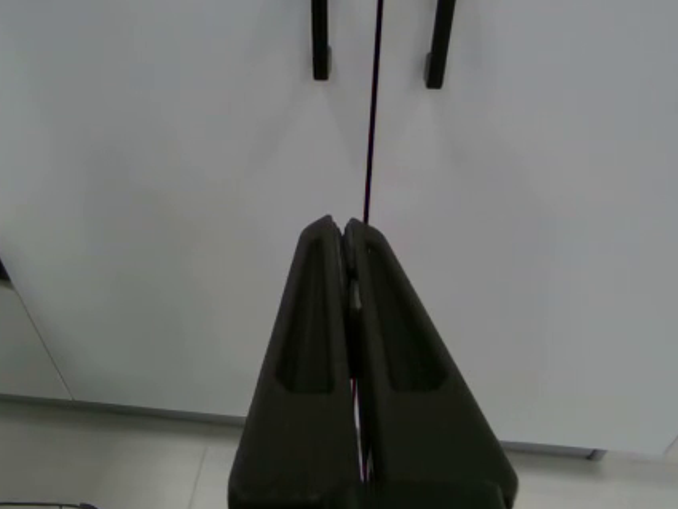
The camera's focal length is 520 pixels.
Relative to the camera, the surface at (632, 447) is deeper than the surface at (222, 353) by 9.3 centimetres.
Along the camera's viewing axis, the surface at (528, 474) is 75.8 centimetres out.
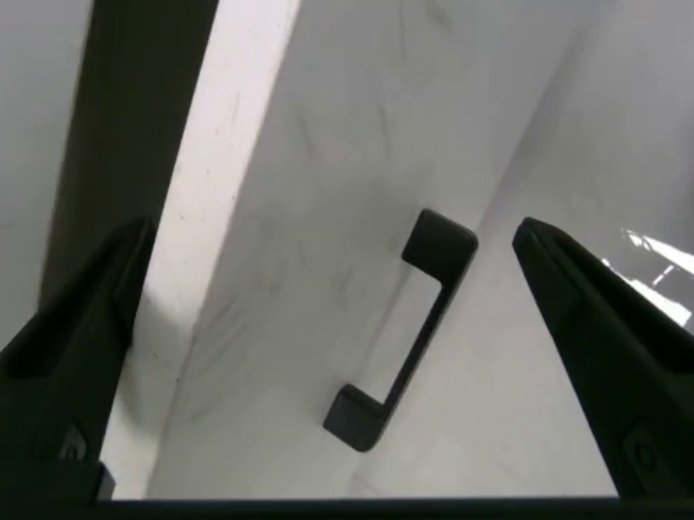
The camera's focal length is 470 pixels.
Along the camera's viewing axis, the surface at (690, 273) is 20.0 centimetres out.
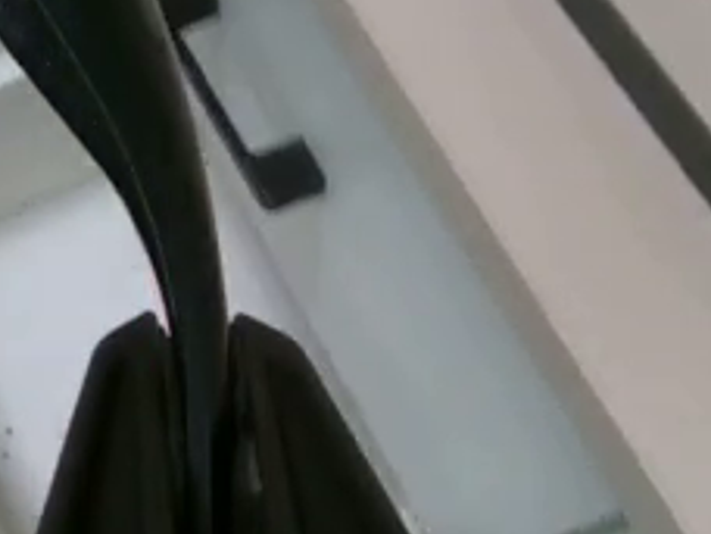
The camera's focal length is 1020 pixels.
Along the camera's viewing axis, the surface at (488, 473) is 31.7 centimetres out.
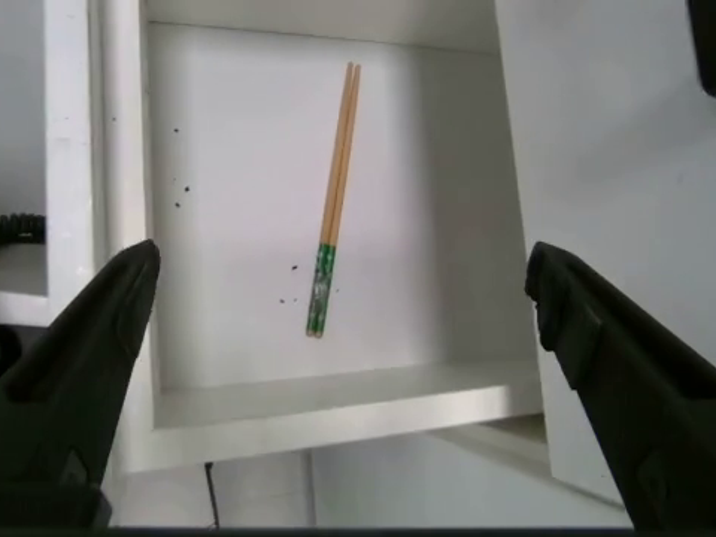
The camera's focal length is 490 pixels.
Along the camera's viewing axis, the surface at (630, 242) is 18.9 centimetres out.
